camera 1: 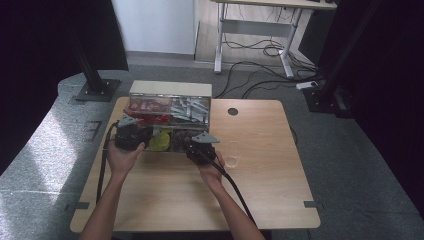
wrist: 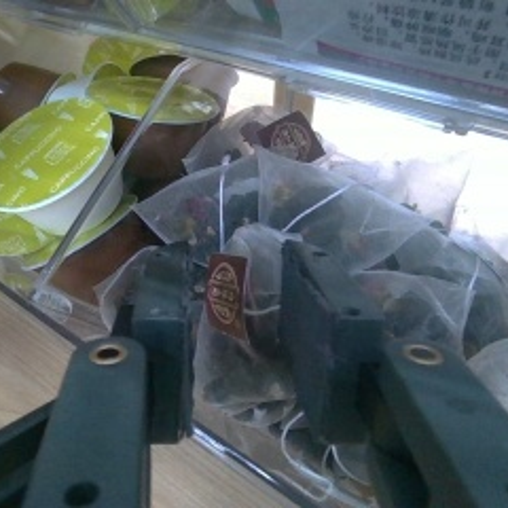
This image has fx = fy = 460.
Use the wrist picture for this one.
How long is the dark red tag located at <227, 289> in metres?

About 0.017 meters

